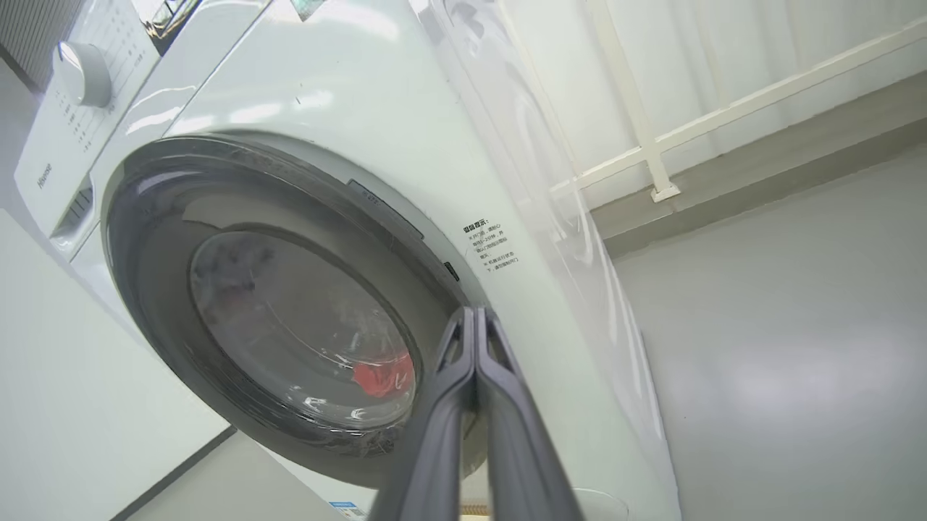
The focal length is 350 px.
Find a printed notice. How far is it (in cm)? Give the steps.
Position in the image: (487, 237)
Edges: (480, 220), (502, 267)
Size in pixels = sqrt((502 - 480)**2 + (267 - 220)**2) = 52 px
True size ~ 4.6 cm
Depth = focal length * true size / size in pixels = 350 * 4.6 / 52 = 31.0 cm
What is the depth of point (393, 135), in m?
0.27
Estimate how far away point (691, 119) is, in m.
1.08
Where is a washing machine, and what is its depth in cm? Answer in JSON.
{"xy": [291, 192], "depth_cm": 26.2}
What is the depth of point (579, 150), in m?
1.20
